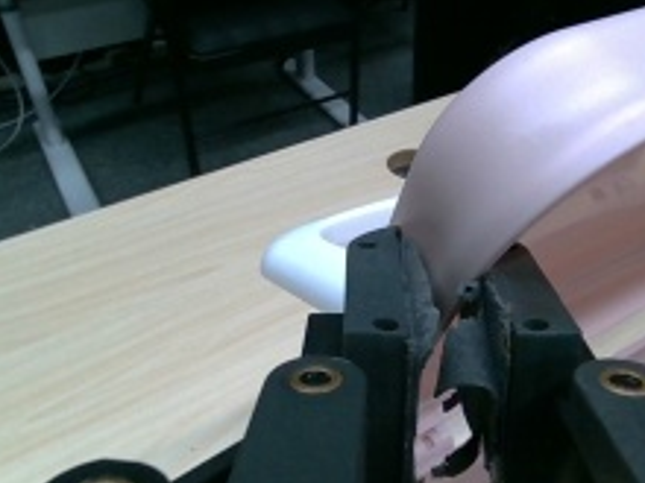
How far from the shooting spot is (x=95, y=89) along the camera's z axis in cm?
198.3

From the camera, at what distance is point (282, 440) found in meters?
0.060

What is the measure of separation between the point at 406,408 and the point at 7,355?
39.7 cm

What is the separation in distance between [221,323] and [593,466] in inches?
14.85

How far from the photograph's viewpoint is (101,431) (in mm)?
367

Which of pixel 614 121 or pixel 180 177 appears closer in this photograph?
pixel 614 121

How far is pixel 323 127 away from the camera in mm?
1808

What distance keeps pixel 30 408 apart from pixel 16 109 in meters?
1.752

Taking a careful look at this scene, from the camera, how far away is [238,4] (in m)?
1.349

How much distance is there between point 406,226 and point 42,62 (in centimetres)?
188.9

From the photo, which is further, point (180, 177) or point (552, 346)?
point (180, 177)

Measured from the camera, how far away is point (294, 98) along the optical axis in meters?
1.946

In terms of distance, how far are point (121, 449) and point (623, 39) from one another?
341 mm

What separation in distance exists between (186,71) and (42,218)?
53.3cm

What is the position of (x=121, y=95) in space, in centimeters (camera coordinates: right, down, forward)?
(-60.1, -44.2, 197.3)

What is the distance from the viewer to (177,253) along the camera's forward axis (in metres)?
0.483

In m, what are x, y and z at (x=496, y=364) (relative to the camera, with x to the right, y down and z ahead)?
(0.023, 0.016, 0.080)

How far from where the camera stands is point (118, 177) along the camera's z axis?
1.651 meters

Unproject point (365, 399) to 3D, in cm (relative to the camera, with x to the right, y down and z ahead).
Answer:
(0.5, 1.7, 6.7)

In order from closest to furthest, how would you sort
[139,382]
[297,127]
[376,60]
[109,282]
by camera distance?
1. [139,382]
2. [109,282]
3. [297,127]
4. [376,60]

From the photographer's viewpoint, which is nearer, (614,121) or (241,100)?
(614,121)

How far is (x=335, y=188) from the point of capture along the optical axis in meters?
0.541

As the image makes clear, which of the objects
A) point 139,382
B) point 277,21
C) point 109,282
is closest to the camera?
point 139,382
